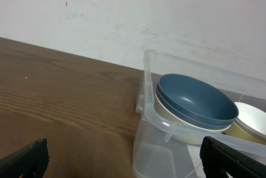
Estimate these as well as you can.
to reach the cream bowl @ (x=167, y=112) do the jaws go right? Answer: Yes
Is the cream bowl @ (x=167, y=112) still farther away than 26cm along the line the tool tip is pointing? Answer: No
